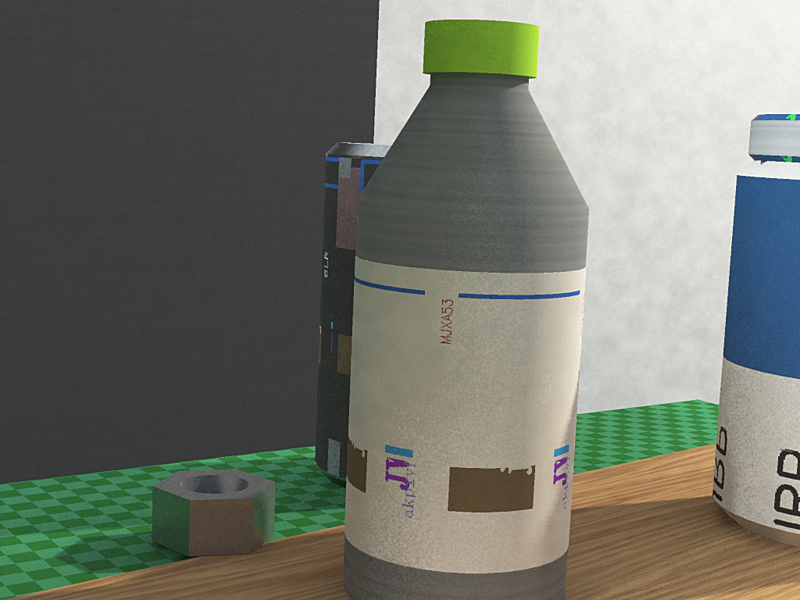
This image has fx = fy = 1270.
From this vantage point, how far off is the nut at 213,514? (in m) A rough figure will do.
about 0.37m
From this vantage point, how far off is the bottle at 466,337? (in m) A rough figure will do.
about 0.31m
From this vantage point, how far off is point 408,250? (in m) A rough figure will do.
about 0.31m
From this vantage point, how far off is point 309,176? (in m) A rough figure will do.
about 0.87m
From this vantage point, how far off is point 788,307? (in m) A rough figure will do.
about 0.39m
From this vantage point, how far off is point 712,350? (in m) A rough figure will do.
about 3.19m
